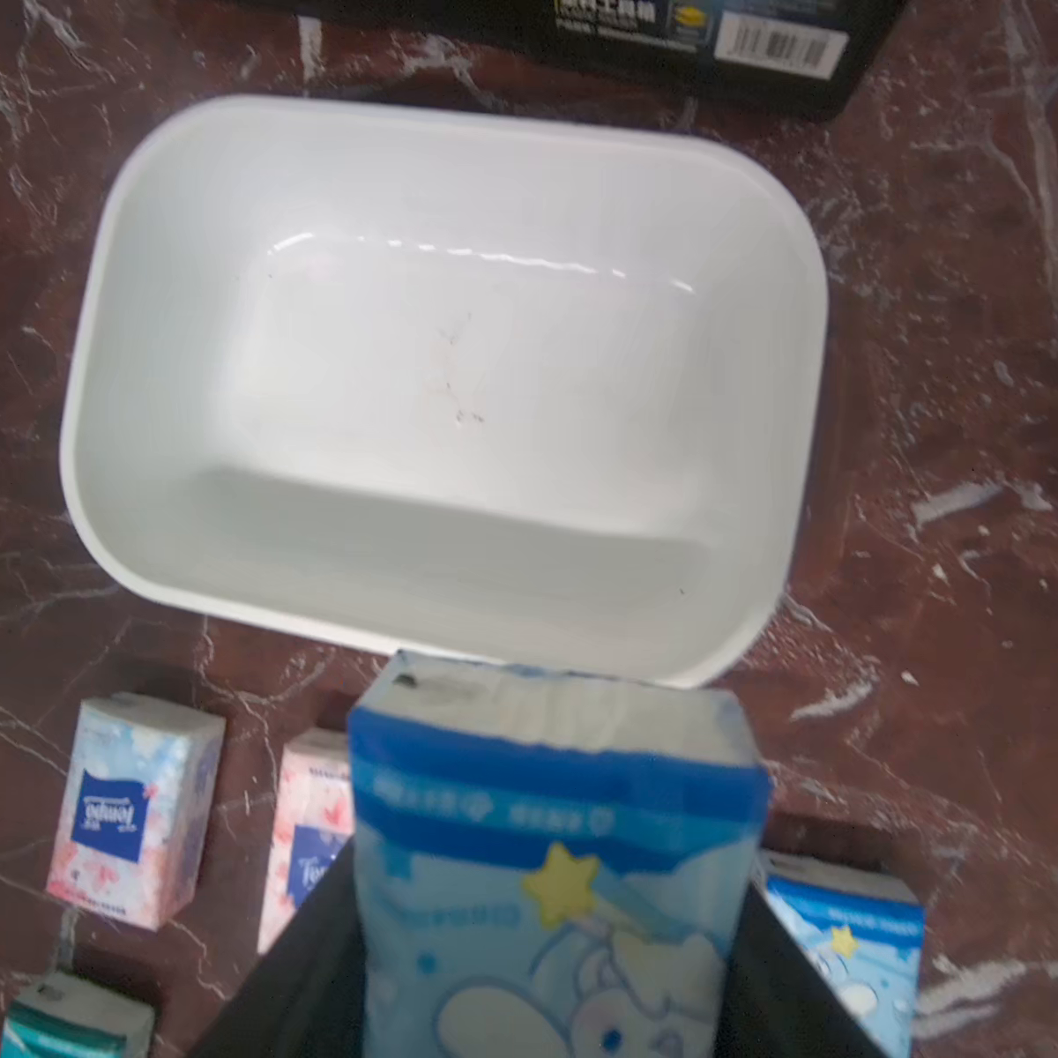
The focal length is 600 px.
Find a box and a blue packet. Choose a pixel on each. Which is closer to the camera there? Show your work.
Box: pixel (851, 916), depth ≈ 20.6 cm
Blue packet: pixel (562, 802), depth ≈ 6.5 cm
Compare the depths: 6.5 < 20.6
Answer: blue packet
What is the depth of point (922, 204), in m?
0.238
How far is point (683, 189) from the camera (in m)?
0.193
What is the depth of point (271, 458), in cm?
26.1
